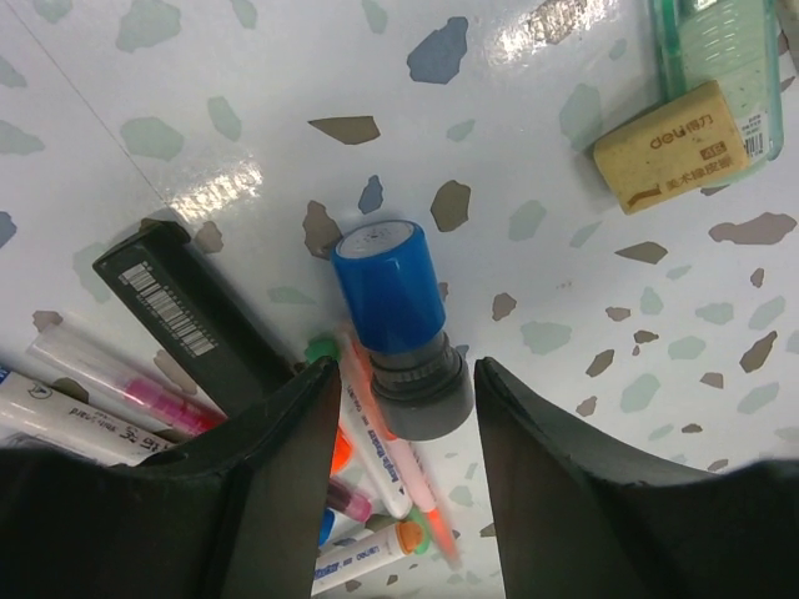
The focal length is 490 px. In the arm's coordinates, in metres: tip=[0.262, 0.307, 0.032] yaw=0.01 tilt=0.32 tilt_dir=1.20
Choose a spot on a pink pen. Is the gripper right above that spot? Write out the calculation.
Pink pen: pixel (59, 346)
Going straight down, the gripper lands at: (404, 366)
Gap right in the image ≈ -0.105 m
Gap up in the image ≈ 0.006 m
Image right, in the arm's axes = (cos(yaw), sin(yaw)) = (cos(0.01), sin(0.01)) = (1.000, 0.010)
Image up, in the arm's axes = (-sin(yaw), cos(yaw)) = (-0.010, 1.000)
Move = gap right · image right + gap up · image up = -0.105 · (1.000, 0.010) + 0.006 · (-0.010, 1.000) = (-0.105, 0.005) m
Target = tip + move = (0.262, 0.307) + (-0.105, 0.005) = (0.157, 0.312) m
Length of the move = √((-0.105)² + 0.005²) = 0.105 m
Lined up (within 0.02 m)? 0.105 ≥ 0.02, so no
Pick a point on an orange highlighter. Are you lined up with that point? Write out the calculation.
Orange highlighter: pixel (353, 365)
Going straight down, the gripper lands at: (404, 366)
Gap right in the image ≈ -0.016 m
Gap up in the image ≈ -0.013 m
Image right, in the arm's axes = (cos(yaw), sin(yaw)) = (cos(0.01), sin(0.01)) = (1.000, 0.010)
Image up, in the arm's axes = (-sin(yaw), cos(yaw)) = (-0.010, 1.000)
Move = gap right · image right + gap up · image up = -0.016 · (1.000, 0.010) + (-0.013) · (-0.010, 1.000) = (-0.016, -0.013) m
Target = tip + move = (0.262, 0.307) + (-0.016, -0.013) = (0.246, 0.294) m
Length of the move = √((-0.016)² + (-0.013)²) = 0.021 m
Lined up (within 0.02 m)? 0.021 ≥ 0.02, so no
